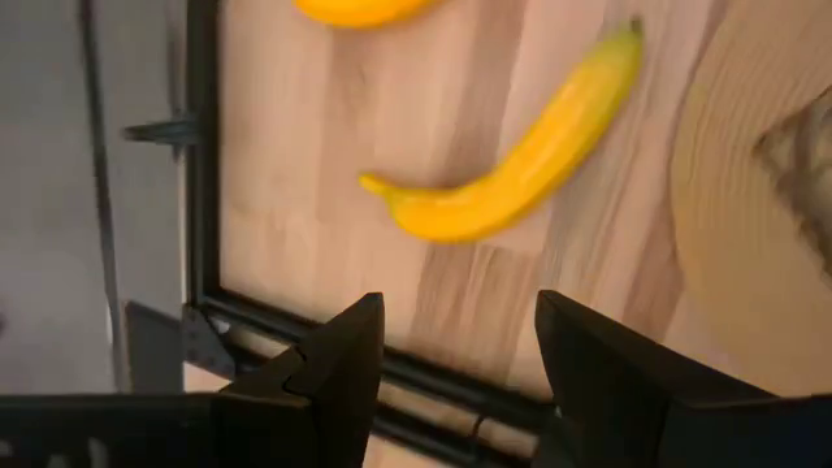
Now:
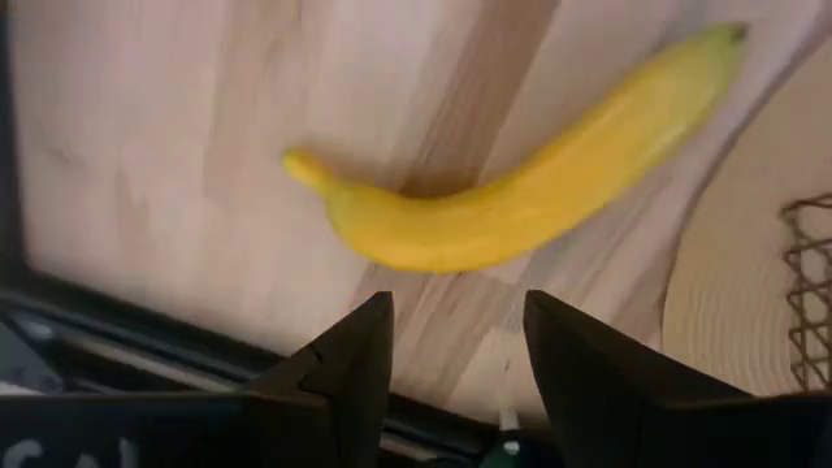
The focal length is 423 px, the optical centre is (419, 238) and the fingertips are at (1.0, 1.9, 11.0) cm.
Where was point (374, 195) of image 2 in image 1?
[421, 193]
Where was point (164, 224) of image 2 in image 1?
[295, 243]
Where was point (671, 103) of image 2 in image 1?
[602, 80]
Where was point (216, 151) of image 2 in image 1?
[322, 186]
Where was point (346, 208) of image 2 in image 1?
[402, 205]
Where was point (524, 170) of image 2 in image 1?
[519, 147]
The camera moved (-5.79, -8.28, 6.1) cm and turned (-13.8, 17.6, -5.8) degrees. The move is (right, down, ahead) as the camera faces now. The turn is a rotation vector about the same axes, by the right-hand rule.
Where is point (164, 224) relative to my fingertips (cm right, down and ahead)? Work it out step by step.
Match in image 1: (295, 243)
Lens distortion: small
Corrected for the turn = (295, 243) rotated by (13.8, -17.6, 5.8) degrees = (132, 108)
Shift in y = 108 - 224 = -116 px
Pixels from centre = 108 - 238 = -130 px
Depth = (focal length × move down - pixels from centre × move ahead) / shift = (423 × (-8.28) - (-130) × 6.1) / (-116) = (-3502.44 - (-793)) / (-116) = -2709.44 / (-116) = 23.4 cm
Right of the camera ≈ -14.3 cm
Down from the camera ≈ -0.8 cm
From the fingertips = (right, down, depth) - fingertips = (-14.3, -0.8, 23.4) - (1.0, 1.9, 11.0) = (-15.3, -2.7, 12.4) cm
If I closed now, would that point be between the fingertips? no
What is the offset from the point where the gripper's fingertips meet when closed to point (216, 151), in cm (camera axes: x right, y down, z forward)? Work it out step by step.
Match in image 1: (322, 186)
Lens distortion: small
Corrected for the turn = (322, 186) rotated by (13.8, -17.6, 5.8) degrees = (169, 42)
Shift in y = 42 - 151 = -109 px
Pixels from centre = 42 - 238 = -196 px
Depth = (focal length × move down - pixels from centre × move ahead) / shift = (423 × (-8.28) - (-196) × 6.1) / (-109) = (-3502.44 - (-1195.6)) / (-109) = -2306.84 / (-109) = 21.2 cm
Right of the camera = (x - centre x) × depth / focal length = (216 - 419) × 21.2 / 423 = -10.2 cm
Down from the camera = (y - centre y) × depth / focal length = (151 - 238) × 21.2 / 423 = -4.4 cm
From the fingertips = (right, down, depth) - fingertips = (-10.2, -4.4, 21.2) - (1.0, 1.9, 11.0) = (-11.2, -6.3, 10.2) cm
If I closed now, would that point be between the fingertips? no
